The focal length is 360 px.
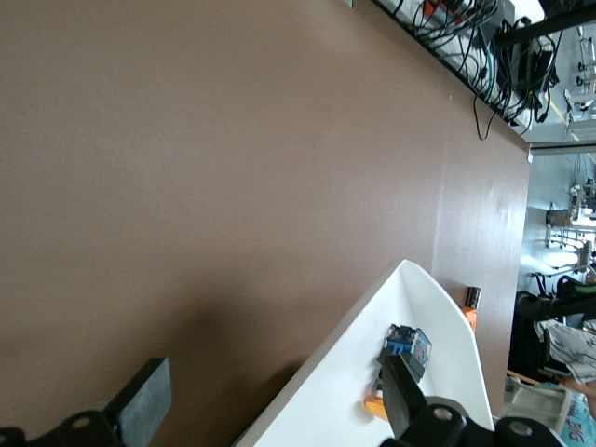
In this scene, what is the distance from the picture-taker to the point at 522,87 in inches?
42.17

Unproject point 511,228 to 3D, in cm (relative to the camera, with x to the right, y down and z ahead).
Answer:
(80.0, 0.4, 136.0)

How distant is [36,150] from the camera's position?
0.307 meters

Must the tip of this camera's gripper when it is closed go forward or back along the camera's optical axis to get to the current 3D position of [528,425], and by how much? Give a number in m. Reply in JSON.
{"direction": "back", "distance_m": 0.070}

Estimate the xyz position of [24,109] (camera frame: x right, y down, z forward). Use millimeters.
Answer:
(-231, -99, 299)

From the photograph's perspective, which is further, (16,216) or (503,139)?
(503,139)

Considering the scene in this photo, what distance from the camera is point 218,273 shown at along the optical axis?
44.8 cm

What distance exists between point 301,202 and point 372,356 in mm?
266

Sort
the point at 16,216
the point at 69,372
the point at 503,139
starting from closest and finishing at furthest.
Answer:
the point at 16,216
the point at 69,372
the point at 503,139

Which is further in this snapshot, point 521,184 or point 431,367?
point 521,184

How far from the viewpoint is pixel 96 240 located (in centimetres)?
34.6

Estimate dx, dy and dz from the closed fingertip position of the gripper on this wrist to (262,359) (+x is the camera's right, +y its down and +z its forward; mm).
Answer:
(-45, 126, 347)

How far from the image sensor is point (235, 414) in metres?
0.483

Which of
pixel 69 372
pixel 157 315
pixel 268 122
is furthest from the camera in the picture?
pixel 268 122

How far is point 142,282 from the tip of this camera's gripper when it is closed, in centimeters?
26.8

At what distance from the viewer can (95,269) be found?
34.7 cm

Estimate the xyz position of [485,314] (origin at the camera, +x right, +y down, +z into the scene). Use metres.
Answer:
(0.624, 0.293, 1.210)

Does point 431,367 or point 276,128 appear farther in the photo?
point 276,128

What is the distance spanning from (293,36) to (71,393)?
503 mm

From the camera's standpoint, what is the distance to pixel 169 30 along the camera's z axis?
38.0 cm

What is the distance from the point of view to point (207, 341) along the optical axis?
1.458 feet

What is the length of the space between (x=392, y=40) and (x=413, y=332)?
1.859 feet

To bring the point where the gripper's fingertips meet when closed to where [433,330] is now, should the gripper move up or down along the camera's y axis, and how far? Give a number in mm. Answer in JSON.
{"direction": "down", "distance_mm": 48}

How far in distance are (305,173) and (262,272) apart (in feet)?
0.531

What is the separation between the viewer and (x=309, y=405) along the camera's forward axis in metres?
0.278

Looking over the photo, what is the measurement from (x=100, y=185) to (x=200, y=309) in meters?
0.181

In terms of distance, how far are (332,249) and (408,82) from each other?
394mm
